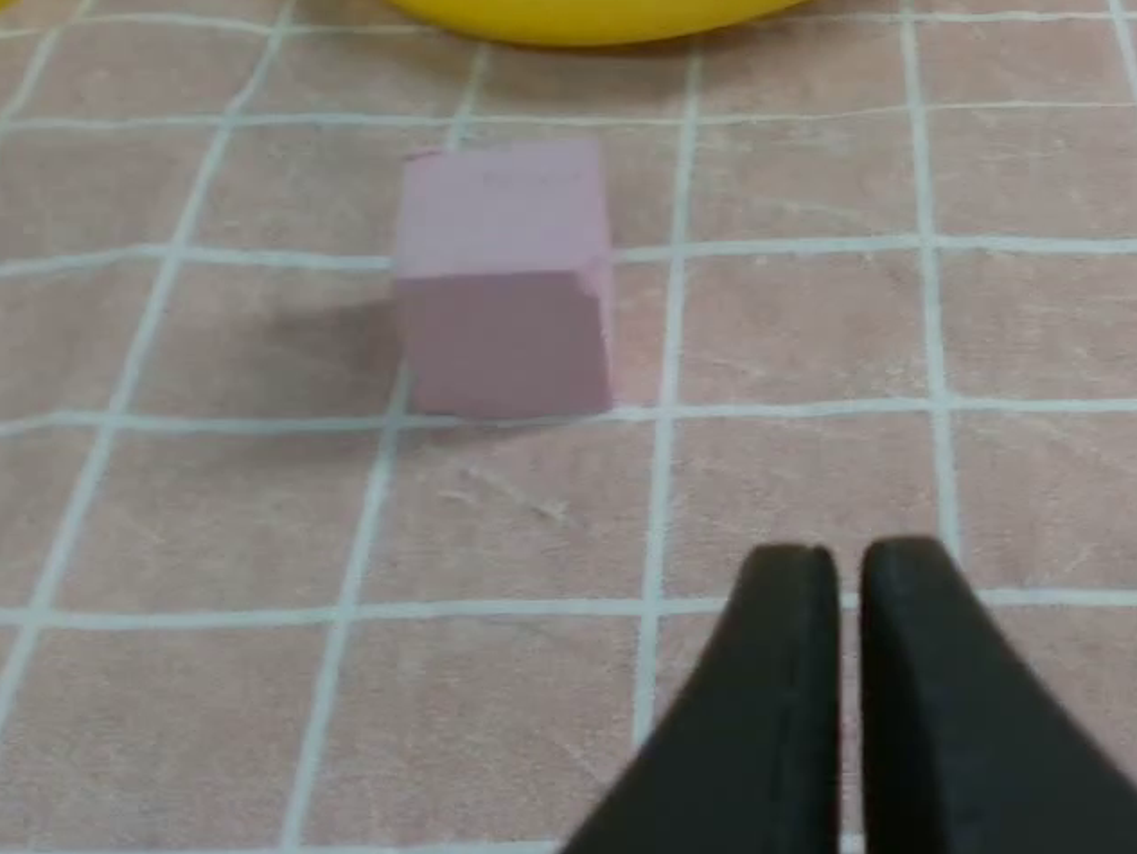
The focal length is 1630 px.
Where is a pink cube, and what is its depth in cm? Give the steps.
Pixel: (505, 245)
Endpoints: (495, 149), (510, 418)
Apparent span = sqrt((510 - 495)^2 + (418 - 149)^2) = 269 px
Real span ≈ 4.7 cm
Depth = focal length * real span / apparent span = 1630 * 4.7 / 269 = 28.5 cm
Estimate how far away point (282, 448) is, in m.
0.28
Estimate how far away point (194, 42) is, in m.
0.37
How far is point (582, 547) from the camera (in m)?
0.27
